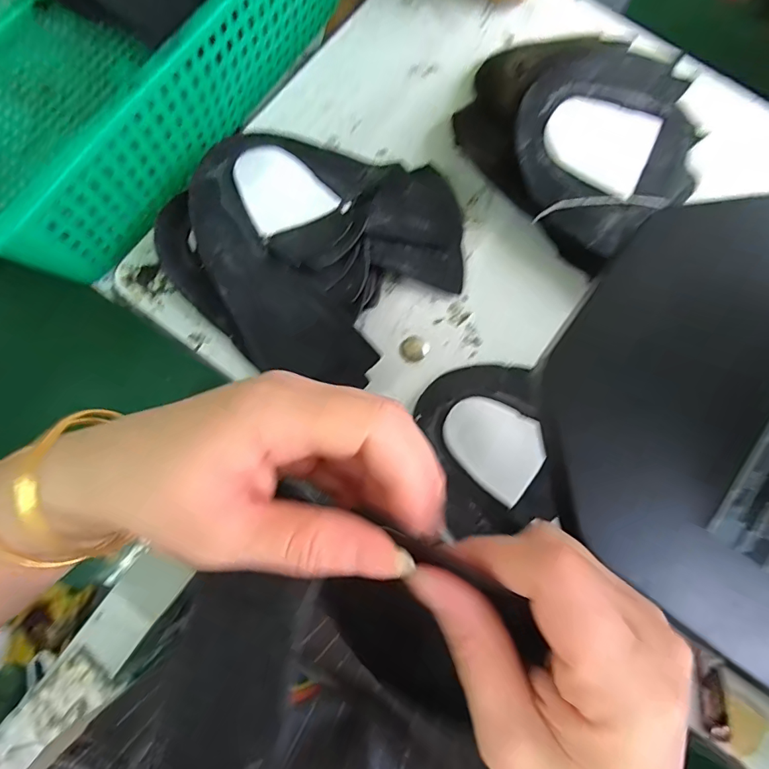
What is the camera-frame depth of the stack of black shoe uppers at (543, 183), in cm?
40.8
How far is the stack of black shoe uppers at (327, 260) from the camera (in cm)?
38.8
